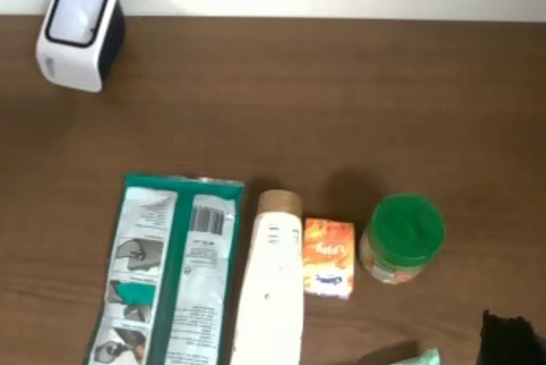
The green container at 404,231 right of the gripper? (yes/no)
yes

What is the remaining forward travel for the fingers to reach the green container at 404,231? In inches, please. Use a full sentence.
The approach depth from the fingertips to the green container at 404,231 is about 13.0 inches.

